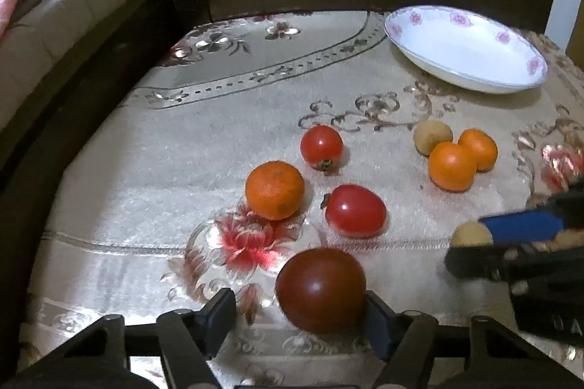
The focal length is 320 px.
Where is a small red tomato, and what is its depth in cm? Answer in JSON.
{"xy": [322, 147], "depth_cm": 19.7}
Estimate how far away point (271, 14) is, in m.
0.356
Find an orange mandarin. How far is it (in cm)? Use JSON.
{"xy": [275, 190], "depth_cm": 17.5}
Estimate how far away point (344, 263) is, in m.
0.136
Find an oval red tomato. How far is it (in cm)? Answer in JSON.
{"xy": [356, 211], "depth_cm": 16.8}
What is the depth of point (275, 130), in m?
0.238
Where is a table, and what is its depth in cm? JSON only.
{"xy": [129, 163], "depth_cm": 22.1}
